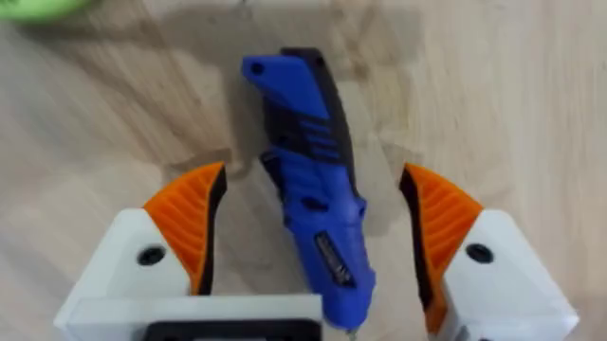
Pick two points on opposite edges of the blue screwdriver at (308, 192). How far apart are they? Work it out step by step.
Actual size: about 4.7 cm
Opposite edges: (280, 199), (355, 181)
Size in the image = sqrt((355 - 280)^2 + (199 - 181)^2) = 77 px
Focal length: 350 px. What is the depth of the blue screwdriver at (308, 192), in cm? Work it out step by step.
Depth = focal length * actual size / size in the image = 350 * 4.7 / 77 = 21.4 cm
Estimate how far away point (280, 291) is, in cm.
28.0
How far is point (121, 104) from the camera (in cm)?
19.9
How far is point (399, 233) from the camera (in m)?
0.285
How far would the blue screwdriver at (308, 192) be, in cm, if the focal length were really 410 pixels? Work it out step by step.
Depth = focal length * actual size / size in the image = 410 * 4.7 / 77 = 25.0 cm
